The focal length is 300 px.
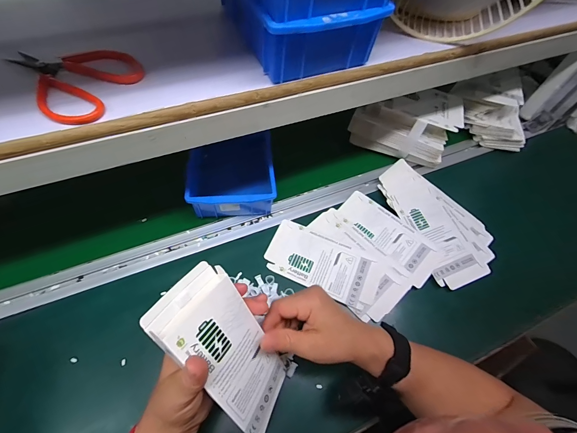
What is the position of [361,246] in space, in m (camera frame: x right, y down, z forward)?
(0.114, 0.048, 0.466)

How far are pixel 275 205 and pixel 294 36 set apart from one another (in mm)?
280

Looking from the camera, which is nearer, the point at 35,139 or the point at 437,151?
the point at 35,139

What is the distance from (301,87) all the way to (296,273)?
0.254 m

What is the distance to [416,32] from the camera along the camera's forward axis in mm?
380

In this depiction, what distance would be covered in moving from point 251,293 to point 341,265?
140mm

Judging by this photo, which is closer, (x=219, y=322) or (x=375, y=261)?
(x=219, y=322)

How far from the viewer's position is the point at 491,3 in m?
0.366

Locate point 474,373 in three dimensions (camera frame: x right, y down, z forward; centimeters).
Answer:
(21.7, 18.2, 34.4)

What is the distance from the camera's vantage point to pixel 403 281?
17.66 inches

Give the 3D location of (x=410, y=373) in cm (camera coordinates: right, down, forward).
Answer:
(13.3, 17.2, 32.4)

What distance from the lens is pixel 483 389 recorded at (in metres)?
0.331

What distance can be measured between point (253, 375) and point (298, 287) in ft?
0.540

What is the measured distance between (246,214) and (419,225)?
284 millimetres

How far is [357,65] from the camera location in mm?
337

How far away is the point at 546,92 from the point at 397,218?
467 mm

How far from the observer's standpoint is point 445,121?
0.523m

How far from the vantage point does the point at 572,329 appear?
3.186 feet

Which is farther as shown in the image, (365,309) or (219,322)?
(365,309)

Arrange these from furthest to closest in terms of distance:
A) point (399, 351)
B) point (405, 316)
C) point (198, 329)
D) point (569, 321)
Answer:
point (569, 321), point (405, 316), point (399, 351), point (198, 329)

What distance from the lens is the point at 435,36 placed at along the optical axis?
382 millimetres

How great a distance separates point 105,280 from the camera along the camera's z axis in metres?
0.417

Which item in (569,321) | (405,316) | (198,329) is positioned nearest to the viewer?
(198,329)
